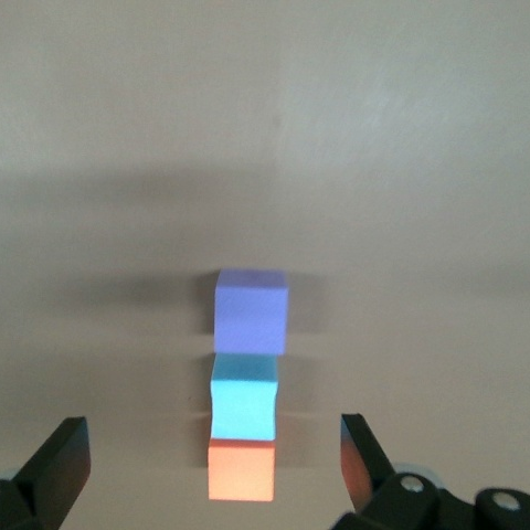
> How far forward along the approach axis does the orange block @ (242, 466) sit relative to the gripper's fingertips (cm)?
22.7 centimetres.
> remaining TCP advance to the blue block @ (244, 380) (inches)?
8.6 inches.
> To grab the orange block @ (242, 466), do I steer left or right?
Right.
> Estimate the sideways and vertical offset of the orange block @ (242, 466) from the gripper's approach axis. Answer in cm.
1.2 centimetres to the right / 15.9 centimetres down.
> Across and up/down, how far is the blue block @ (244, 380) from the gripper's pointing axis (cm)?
1.4 centimetres to the right / 7.0 centimetres down.
